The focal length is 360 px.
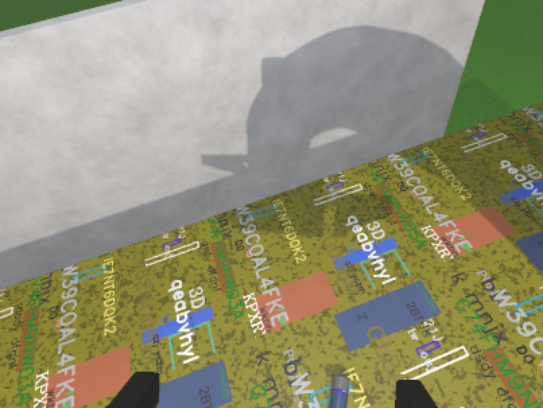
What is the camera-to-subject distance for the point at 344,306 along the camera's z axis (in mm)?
298

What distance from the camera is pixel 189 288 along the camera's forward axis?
1.089ft

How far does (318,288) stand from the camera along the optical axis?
31.1 centimetres

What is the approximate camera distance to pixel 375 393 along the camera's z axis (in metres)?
0.257

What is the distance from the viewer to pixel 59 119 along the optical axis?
55.0 cm

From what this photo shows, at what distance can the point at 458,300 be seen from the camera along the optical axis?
11.19 inches

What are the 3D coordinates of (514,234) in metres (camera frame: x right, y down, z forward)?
(0.222, 0.028, 0.310)

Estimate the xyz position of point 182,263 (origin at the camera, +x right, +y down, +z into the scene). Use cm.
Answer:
(-8.3, 5.7, 34.9)

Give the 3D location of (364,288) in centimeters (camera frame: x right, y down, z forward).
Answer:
(8.1, 7.3, 30.4)

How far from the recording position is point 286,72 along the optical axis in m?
0.597

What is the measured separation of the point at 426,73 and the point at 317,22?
27.9cm

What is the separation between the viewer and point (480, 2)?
1.970 feet

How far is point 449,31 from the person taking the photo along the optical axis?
62.9 centimetres
